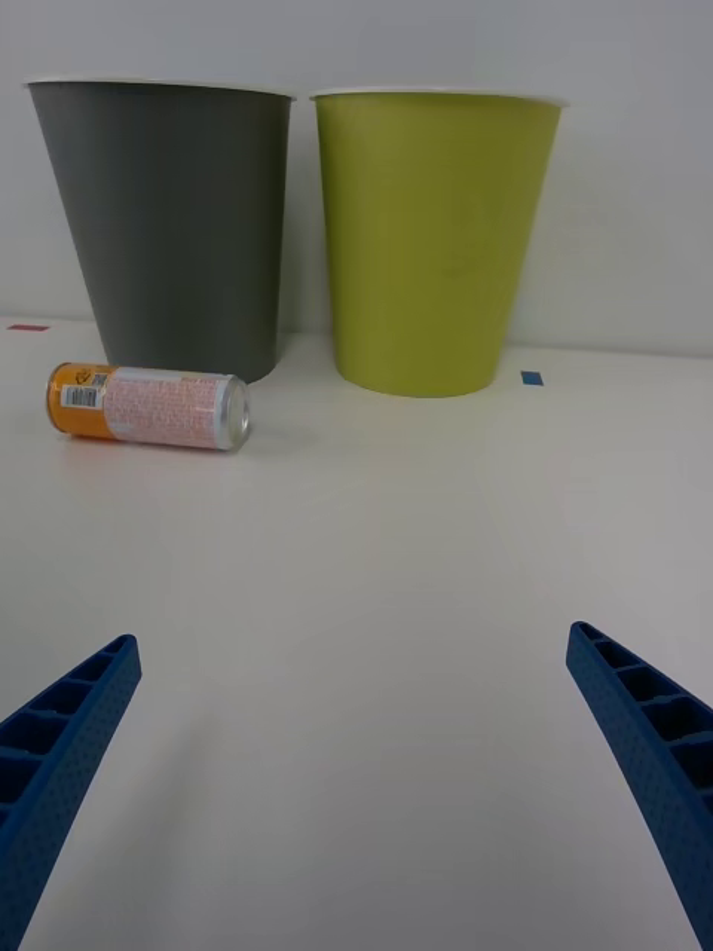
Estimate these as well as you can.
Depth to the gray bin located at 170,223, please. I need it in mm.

429

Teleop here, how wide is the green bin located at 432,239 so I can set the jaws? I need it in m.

0.169

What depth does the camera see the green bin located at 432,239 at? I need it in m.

0.443

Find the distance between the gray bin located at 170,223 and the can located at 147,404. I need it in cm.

14.4

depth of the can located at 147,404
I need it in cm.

39.3

